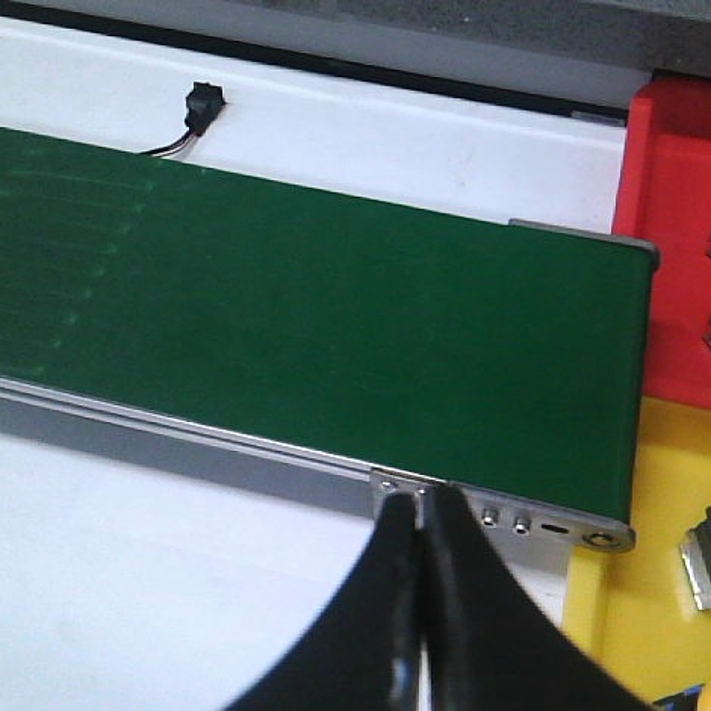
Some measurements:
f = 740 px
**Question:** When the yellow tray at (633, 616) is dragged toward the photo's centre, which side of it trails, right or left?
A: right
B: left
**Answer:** A

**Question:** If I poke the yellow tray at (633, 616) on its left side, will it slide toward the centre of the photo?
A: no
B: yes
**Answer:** A

